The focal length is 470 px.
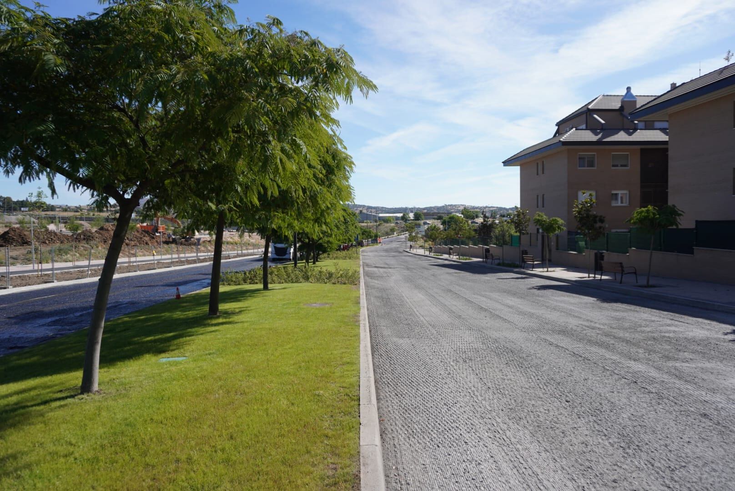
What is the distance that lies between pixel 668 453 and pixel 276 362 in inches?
202

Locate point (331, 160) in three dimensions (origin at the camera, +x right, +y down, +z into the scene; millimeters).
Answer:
(-942, -2249, 12484)

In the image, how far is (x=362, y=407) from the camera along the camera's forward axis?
5.50m

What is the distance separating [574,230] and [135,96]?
37.3 m

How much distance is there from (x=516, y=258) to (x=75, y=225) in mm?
48909

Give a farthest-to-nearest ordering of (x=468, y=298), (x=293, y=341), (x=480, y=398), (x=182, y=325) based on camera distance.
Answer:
(x=468, y=298) → (x=182, y=325) → (x=293, y=341) → (x=480, y=398)

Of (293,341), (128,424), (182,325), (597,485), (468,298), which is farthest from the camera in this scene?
(468,298)

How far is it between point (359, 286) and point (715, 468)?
16510 mm

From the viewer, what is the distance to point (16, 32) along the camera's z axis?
17.5 feet

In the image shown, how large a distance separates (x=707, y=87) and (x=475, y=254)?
28543 millimetres

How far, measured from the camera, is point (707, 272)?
1945 centimetres

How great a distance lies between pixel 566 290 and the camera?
63.1ft

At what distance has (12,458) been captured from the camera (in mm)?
4285

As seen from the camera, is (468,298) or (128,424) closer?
(128,424)

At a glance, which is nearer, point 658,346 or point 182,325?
point 658,346

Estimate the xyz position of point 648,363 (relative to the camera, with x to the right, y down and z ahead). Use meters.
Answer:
(4.57, 1.92, 7.68)

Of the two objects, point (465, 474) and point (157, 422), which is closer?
point (465, 474)

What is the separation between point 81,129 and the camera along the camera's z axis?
17.8ft

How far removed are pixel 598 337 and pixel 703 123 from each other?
65.8ft

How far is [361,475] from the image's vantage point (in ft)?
13.0

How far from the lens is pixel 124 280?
26609 millimetres

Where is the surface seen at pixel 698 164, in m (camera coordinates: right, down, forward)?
(16.85, -4.14, 24.11)

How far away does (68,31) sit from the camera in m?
5.90
